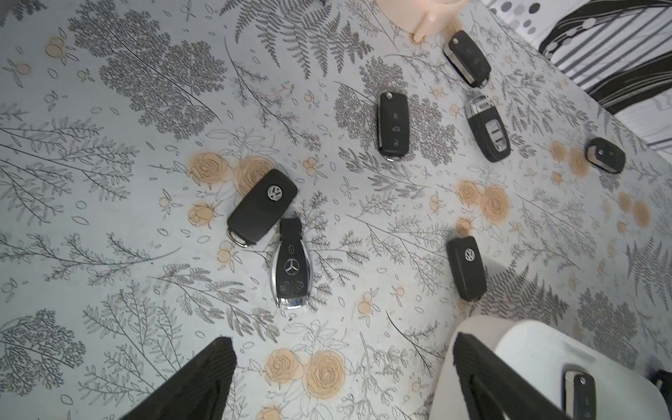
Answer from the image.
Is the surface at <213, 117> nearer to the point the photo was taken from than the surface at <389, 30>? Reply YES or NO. YES
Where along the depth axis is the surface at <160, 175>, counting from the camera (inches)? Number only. 7.9
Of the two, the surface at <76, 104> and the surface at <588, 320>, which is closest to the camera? surface at <76, 104>
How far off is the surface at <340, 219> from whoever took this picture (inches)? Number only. 9.4
